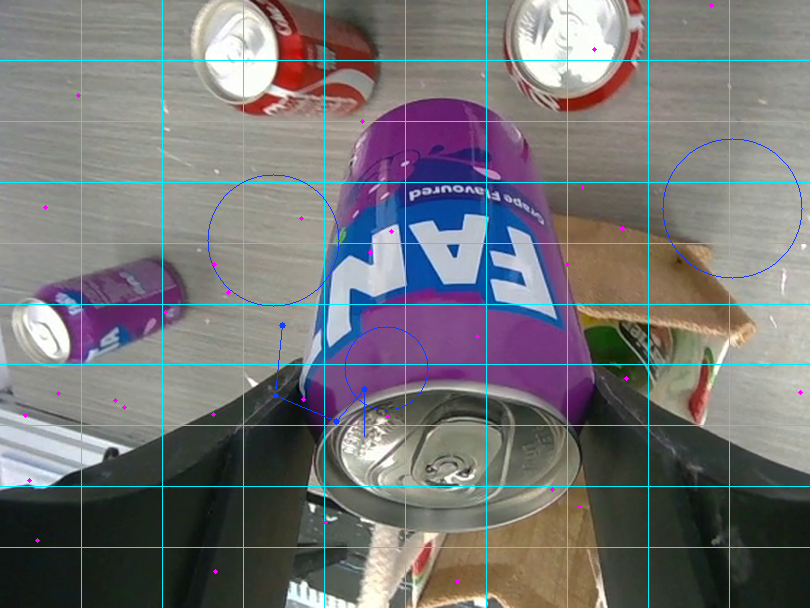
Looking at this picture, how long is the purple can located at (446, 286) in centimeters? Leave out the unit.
11.9
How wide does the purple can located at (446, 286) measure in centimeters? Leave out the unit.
6.1
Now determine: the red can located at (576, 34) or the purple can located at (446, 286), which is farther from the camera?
red can
